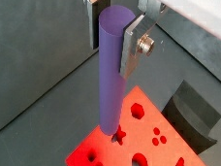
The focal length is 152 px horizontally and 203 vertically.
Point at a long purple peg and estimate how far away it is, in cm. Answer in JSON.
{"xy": [111, 86], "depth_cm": 17.3}
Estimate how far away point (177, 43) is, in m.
0.56
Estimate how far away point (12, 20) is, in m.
0.36
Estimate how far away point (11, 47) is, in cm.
36.5
